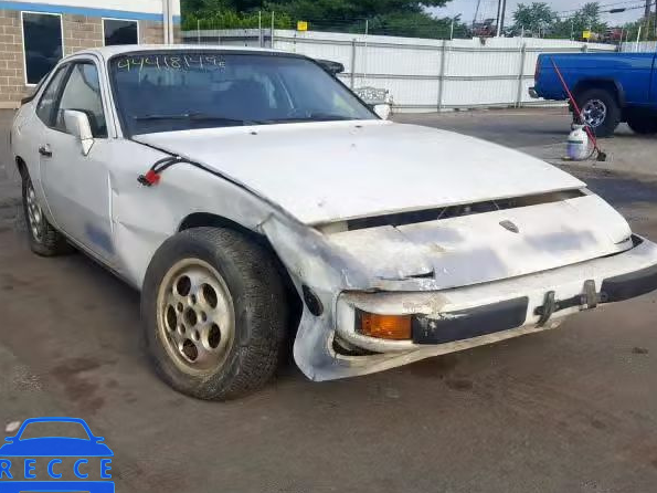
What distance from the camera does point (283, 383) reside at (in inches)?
130

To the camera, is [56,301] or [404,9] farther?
[404,9]

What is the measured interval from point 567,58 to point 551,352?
10.7 meters

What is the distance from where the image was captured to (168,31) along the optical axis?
14.7 metres

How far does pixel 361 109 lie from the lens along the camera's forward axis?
4.59m

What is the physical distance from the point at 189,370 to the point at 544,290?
4.99 feet

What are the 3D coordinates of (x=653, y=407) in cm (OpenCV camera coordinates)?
(143, 71, 316)

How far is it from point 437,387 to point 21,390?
187cm

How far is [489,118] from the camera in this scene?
19.4m

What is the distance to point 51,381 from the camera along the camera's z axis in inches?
129

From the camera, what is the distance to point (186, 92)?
13.0 ft

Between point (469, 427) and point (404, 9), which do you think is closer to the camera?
point (469, 427)

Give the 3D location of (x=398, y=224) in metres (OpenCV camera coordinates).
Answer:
(0.27, -0.08, 2.81)

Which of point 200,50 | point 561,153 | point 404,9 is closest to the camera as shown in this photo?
point 200,50

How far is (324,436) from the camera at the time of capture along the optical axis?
2881 mm

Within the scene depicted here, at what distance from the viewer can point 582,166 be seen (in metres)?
10.1

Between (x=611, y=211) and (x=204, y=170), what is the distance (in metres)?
1.89

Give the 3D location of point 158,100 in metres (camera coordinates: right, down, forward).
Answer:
(-0.92, -0.79, 3.88)

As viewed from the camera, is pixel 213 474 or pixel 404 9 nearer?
pixel 213 474

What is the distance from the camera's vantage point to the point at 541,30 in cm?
4736

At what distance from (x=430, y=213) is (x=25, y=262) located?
11.4ft

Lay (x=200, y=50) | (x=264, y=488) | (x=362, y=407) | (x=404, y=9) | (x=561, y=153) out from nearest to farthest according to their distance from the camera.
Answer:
(x=264, y=488), (x=362, y=407), (x=200, y=50), (x=561, y=153), (x=404, y=9)

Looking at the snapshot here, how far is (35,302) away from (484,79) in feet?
68.0
